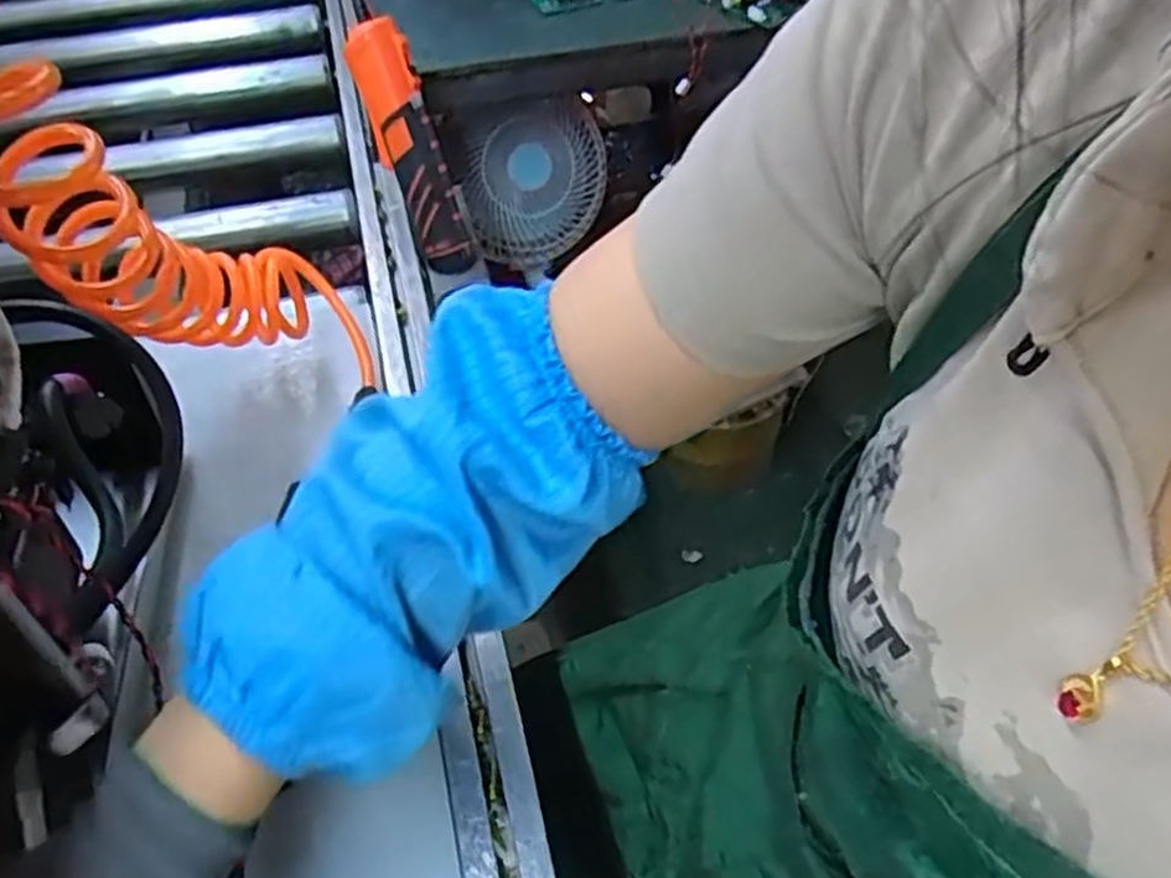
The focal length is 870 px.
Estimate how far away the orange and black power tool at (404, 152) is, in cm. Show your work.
Edge pixels: (364, 18), (456, 285)
Actual size across the line of sight: about 23.2 cm
Size in the image = sqrt((456 - 364)^2 + (285 - 18)^2) = 282 px
Depth = focal length * actual size / size in the image = 870 * 23.2 / 282 = 71.6 cm
